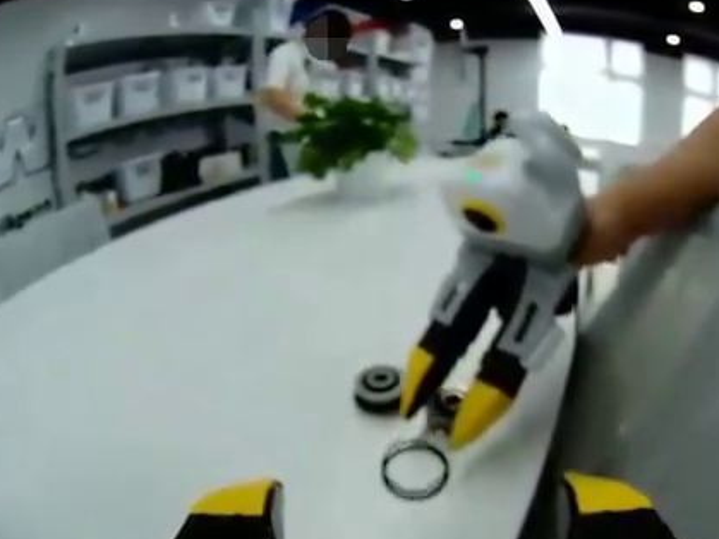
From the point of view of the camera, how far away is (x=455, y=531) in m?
0.17

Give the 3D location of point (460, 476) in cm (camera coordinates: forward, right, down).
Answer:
(20.1, 6.3, 13.3)

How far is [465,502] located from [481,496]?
0.035 feet

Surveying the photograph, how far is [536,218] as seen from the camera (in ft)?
0.57

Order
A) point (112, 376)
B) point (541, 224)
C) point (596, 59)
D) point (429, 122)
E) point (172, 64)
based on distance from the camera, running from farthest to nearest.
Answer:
point (429, 122) → point (596, 59) → point (172, 64) → point (112, 376) → point (541, 224)

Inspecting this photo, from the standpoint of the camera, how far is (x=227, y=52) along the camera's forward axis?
7.795ft

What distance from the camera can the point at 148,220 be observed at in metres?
2.34

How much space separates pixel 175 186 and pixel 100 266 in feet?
5.47

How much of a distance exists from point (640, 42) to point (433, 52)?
299.2cm

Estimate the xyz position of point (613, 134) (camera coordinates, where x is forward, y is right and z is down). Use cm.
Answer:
(369.1, 319.6, -189.4)

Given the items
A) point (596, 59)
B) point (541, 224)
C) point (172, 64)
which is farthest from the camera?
point (596, 59)

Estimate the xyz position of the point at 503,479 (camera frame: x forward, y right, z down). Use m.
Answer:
(0.192, 0.090, 0.134)

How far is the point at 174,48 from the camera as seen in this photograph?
196.0 centimetres

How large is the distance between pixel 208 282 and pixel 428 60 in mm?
4831

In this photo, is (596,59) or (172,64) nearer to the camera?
(172,64)

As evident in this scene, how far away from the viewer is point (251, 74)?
2380 millimetres

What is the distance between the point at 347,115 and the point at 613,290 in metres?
0.74

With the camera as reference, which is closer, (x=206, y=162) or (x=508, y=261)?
(x=508, y=261)

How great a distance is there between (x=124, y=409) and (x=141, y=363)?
0.08 metres

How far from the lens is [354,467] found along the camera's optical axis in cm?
21.9

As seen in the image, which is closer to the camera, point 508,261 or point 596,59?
point 508,261

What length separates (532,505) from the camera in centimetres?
17.8

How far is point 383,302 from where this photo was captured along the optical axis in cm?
43.0
